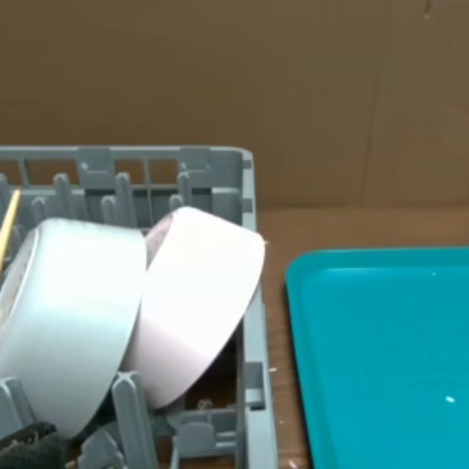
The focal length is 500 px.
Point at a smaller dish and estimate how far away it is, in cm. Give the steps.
Location: (63, 320)
Edge pixels: (31, 409), (97, 224)
Apparent size = √((97 − 31)² + (409 − 224)²) = 196 px
Actual size ≈ 9.4 cm
Depth = focal length × actual size / apparent size = 500 × 9.4 / 196 = 24.0 cm
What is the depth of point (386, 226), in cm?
58.6
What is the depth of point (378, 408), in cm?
32.7
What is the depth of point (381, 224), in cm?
59.0
